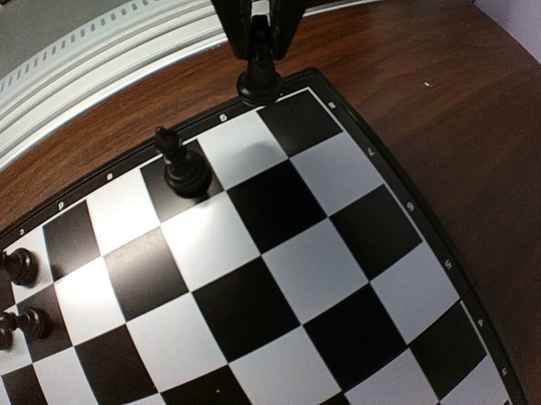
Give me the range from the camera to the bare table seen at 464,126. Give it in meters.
Approx. 0.152 m

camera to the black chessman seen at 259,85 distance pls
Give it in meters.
Approx. 0.096 m

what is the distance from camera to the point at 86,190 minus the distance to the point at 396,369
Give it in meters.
Approx. 0.034 m

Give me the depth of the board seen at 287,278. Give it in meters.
Approx. 0.106 m

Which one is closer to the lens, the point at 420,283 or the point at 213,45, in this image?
The point at 420,283

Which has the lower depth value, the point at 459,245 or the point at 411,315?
The point at 411,315

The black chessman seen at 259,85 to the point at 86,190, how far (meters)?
Approx. 0.097 m

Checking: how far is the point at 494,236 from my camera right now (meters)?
Approx. 0.123 m

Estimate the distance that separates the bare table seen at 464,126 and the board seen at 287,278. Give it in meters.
Approx. 0.153 m

